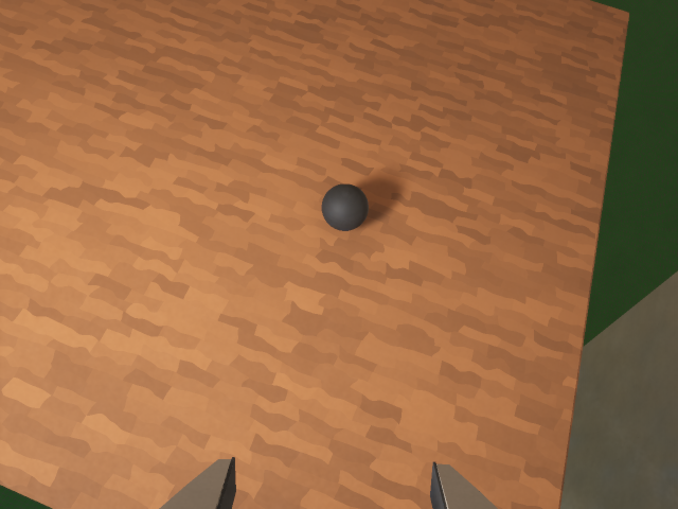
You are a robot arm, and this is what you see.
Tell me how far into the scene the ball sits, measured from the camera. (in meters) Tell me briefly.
The ball sits about 0.413m away.
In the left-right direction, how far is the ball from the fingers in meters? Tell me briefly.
About 0.004m right.
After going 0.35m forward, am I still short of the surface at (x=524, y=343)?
no
